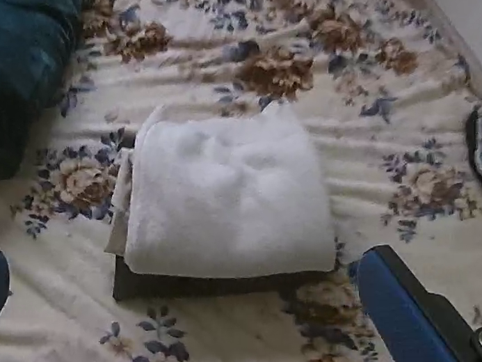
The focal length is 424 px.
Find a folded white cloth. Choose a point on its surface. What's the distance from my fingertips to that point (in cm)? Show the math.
Where the fingertips would meet: pixel (178, 234), depth ≈ 13.1 cm
Folded white cloth: pixel (226, 194), depth ≈ 48.3 cm
Forward = object depth - fingertip depth = 48.3 - 13.1 = 35.2 cm
Right of the fingertips ≈ 5.5 cm
Down from the fingertips ≈ 4.6 cm
Distance = √(forward² + right² + down²) = √(35.2² + 5.5² + 4.6²) = 35.9 cm
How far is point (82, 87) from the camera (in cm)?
74.2
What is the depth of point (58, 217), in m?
0.58
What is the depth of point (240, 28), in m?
0.86
